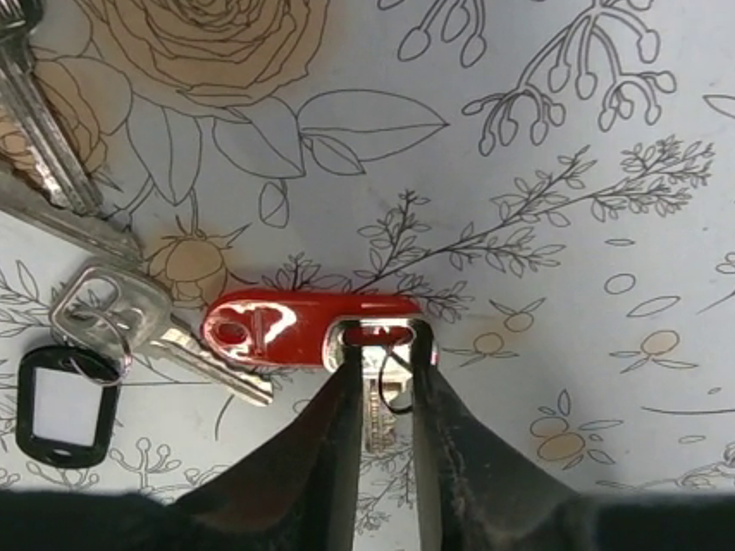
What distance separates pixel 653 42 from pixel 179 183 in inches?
3.39

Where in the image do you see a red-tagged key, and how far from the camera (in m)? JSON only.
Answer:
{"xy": [286, 328], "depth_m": 0.145}

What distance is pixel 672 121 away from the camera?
119 mm

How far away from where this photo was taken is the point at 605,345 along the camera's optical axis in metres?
0.154

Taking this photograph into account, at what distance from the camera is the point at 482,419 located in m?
0.170

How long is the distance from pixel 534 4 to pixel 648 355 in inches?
3.51

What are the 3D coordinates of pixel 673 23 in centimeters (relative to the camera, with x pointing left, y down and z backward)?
(-5.0, -4.1, -10.8)

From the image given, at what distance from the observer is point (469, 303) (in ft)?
0.477

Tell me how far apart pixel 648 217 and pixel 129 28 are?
3.93 inches

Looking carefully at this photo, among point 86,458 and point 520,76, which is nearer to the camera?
point 520,76

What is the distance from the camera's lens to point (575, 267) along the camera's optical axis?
0.457ft

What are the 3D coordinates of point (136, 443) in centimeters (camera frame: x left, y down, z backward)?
(5.9, 4.3, -17.4)

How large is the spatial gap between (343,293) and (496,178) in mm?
40

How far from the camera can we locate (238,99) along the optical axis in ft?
0.379

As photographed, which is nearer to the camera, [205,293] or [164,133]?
[164,133]

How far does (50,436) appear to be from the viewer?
0.551 feet

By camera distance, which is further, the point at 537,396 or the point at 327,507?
the point at 537,396

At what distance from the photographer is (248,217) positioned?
131 millimetres

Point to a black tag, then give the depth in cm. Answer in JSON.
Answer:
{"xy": [64, 408], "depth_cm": 16.1}
